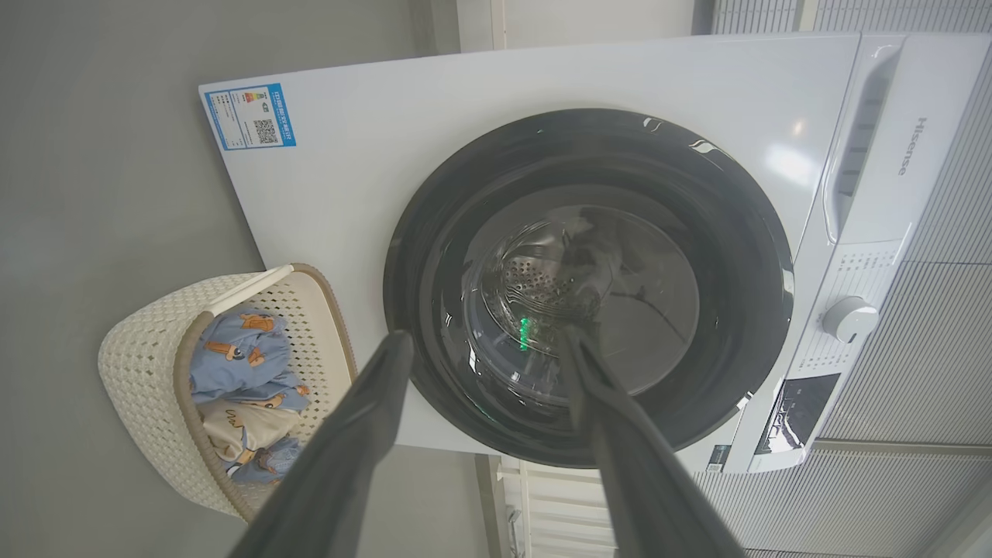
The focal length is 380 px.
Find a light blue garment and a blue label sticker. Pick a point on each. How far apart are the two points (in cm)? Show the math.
Light blue garment: pixel (242, 347), depth: about 45.0 cm
Blue label sticker: pixel (249, 113), depth: about 43.9 cm
Offset in the image plane: about 27.9 cm
Depth offset = 45.0 - 43.9 = 1.1 cm
Total distance = sqrt(offset in the image plane^2 + depth offset^2) = sqrt(27.9^2 + 1.1^2) = 27.9 cm
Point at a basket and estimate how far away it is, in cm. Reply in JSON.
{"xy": [146, 349], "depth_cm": 33.8}
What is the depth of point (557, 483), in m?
2.033
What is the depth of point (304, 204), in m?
0.487
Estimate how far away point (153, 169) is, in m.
0.411
